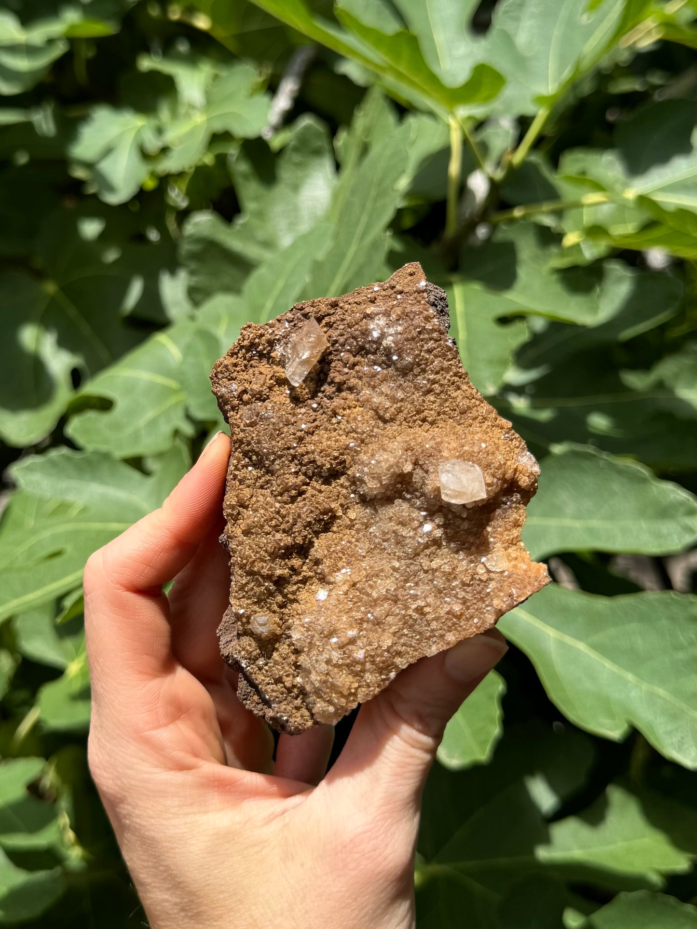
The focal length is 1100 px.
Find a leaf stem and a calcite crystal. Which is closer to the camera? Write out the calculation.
Leaf stem: pixel (454, 177), depth: about 38.8 cm
Calcite crystal: pixel (363, 502), depth: about 27.8 cm
Comparison: 27.8 < 38.8
Answer: calcite crystal
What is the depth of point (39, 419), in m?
0.44
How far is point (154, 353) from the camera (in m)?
0.40
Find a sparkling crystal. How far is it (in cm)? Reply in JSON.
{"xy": [304, 351], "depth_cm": 27.1}
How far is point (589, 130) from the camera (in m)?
0.45
